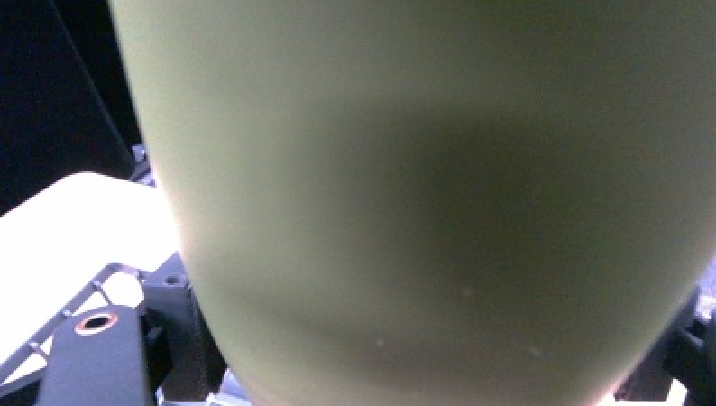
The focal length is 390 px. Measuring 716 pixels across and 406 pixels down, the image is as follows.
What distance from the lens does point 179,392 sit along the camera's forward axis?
0.079 metres

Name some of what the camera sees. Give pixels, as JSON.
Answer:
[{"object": "bottle", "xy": [435, 199]}]

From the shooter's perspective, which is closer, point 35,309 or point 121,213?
point 35,309

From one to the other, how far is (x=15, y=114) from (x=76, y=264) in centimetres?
89.4

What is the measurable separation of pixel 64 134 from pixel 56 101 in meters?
0.089

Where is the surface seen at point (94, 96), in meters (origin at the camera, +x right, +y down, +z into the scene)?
(-0.792, -0.320, 1.189)

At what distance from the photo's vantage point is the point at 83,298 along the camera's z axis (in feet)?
0.699

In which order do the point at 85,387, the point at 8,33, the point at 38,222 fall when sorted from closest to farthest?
the point at 85,387 < the point at 38,222 < the point at 8,33

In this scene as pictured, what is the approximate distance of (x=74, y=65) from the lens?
1107 millimetres

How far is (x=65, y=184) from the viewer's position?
0.467 metres

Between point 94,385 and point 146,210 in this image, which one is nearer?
point 94,385

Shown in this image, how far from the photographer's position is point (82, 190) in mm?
458

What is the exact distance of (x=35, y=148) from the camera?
1034mm

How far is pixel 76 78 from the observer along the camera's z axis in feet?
3.674

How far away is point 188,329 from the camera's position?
2.88 inches

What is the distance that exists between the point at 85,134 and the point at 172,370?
4.507ft

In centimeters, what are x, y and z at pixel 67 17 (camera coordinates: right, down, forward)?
(-76.0, -48.6, 103.9)

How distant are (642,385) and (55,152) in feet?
4.445
